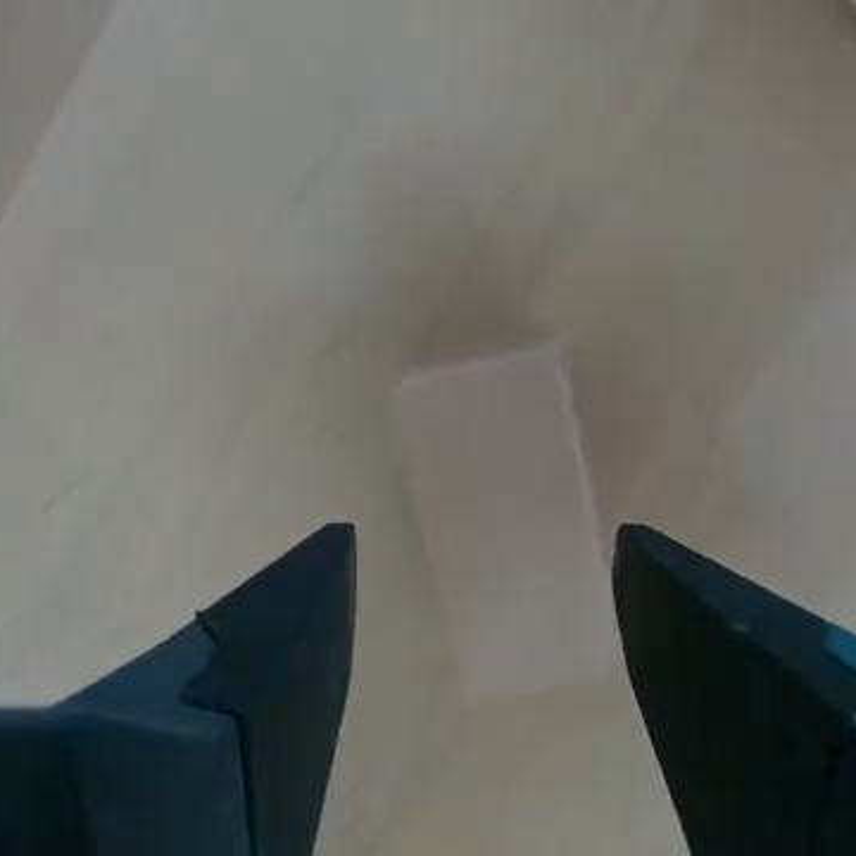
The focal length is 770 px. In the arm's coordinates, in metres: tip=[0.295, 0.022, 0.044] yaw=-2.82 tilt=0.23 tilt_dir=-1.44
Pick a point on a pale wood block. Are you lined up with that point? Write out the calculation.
Pale wood block: pixel (500, 529)
Spot straight below the gripper: (454, 511)
Error right in the image ≈ 0.009 m
Error up in the image ≈ -0.003 m
Image right, in the arm's axes = (cos(yaw), sin(yaw)) = (cos(-2.82), sin(-2.82)) = (-0.949, -0.316)
Image up, in the arm's axes = (-sin(yaw), cos(yaw)) = (0.316, -0.949)
Move = error right × image right + error up × image up = 0.009 × (-0.949, -0.316) + (-0.003) × (0.316, -0.949) = (-0.009, 0.000) m
Goal = tip + move = (0.295, 0.022) + (-0.009, 0.000) = (0.286, 0.022) m
Length of the move = √((-0.009)² + 0.000²) = 0.009 m
Lined up (within 0.02 m)? 0.009 < 0.02, so yes
